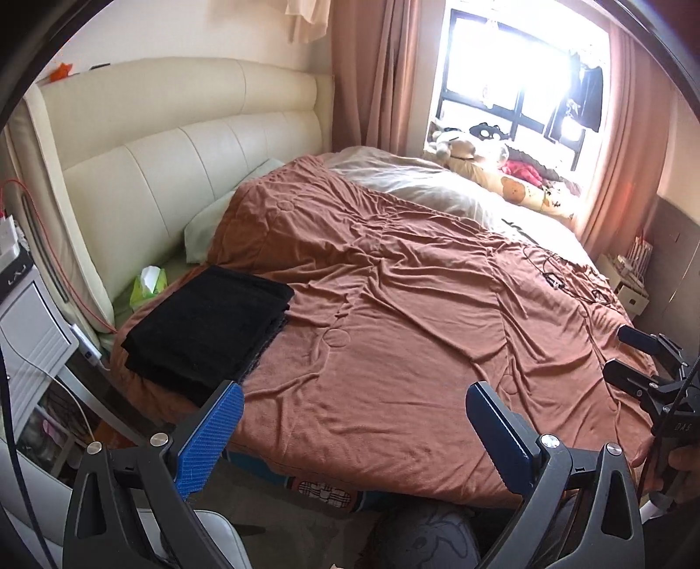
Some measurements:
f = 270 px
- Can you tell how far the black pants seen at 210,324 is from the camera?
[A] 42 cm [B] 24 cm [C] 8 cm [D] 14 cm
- A
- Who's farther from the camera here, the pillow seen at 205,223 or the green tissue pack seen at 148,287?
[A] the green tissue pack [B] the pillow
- B
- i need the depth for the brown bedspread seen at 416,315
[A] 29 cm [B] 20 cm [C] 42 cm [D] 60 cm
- D
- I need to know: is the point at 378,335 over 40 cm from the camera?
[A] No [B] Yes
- B
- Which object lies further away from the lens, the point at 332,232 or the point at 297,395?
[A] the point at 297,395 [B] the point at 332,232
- B
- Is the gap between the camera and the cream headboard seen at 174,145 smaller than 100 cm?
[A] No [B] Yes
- B
